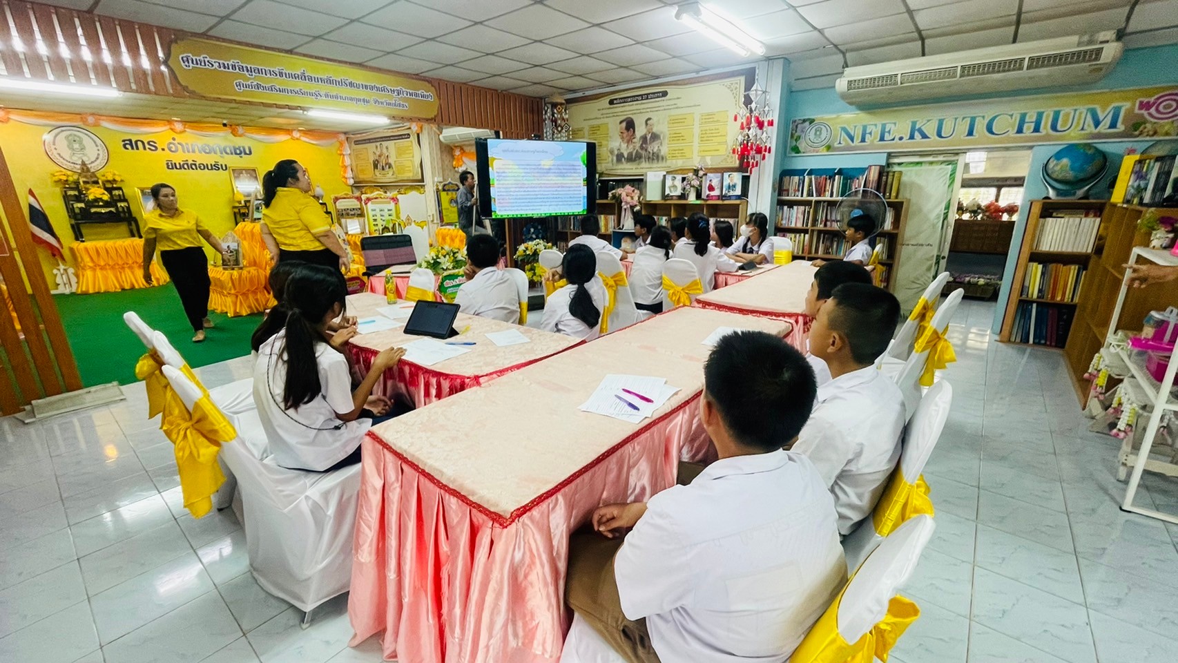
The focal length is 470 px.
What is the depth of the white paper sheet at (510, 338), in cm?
222.1
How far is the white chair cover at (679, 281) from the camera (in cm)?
339.5
